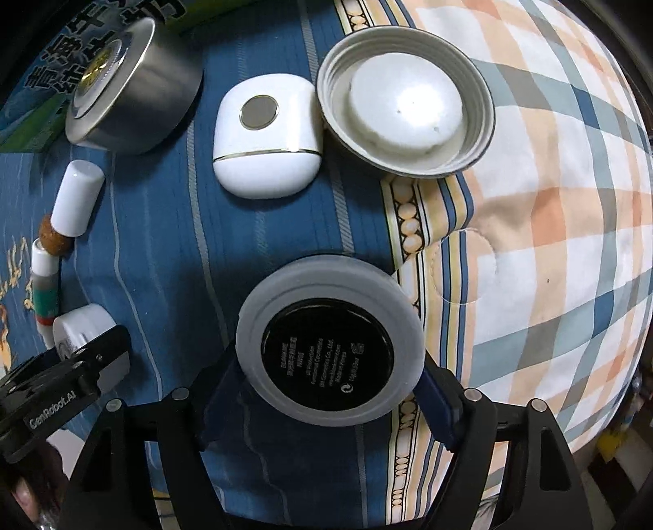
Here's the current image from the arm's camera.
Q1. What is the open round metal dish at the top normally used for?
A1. Holding small items or food

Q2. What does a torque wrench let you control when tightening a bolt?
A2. How much turning force is applied

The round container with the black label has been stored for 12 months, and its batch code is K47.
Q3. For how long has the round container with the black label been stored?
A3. It has been stored for 12 months.

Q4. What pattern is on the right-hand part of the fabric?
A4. It has a plaid pattern of crossing bands in peach, blue and white.

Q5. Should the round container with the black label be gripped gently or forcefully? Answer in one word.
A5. Gently

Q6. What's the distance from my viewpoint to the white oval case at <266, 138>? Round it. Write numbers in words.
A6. eight centimetres

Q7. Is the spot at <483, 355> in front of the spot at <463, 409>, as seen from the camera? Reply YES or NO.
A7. NO

